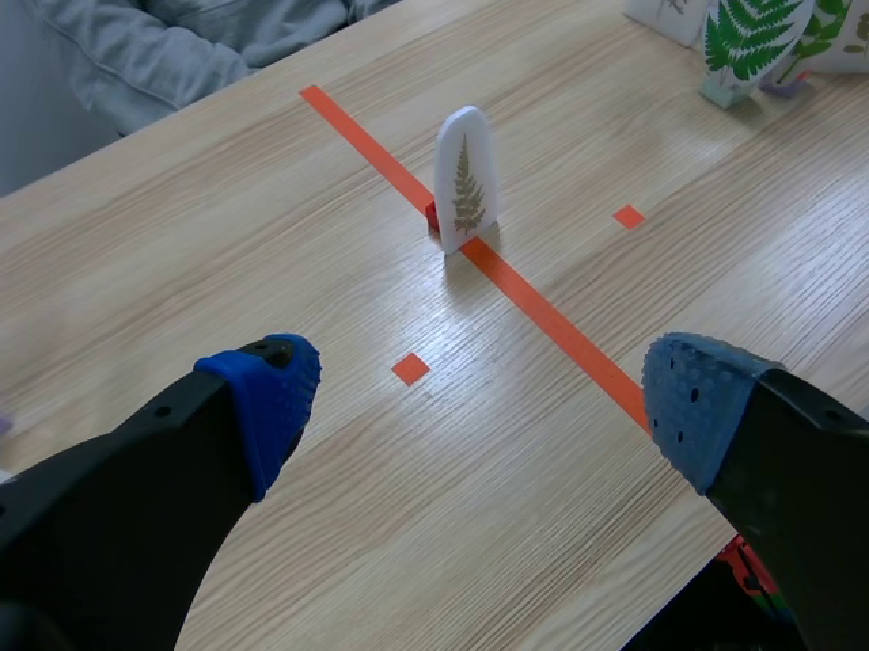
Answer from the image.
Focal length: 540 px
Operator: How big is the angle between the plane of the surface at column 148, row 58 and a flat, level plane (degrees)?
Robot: 41 deg.
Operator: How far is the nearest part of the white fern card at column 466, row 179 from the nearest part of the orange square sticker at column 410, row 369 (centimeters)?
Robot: 8.7 cm.
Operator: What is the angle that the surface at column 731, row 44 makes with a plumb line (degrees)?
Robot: 16 deg.
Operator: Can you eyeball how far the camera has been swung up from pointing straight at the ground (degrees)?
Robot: 31 deg.
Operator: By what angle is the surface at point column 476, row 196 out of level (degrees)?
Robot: 86 deg.
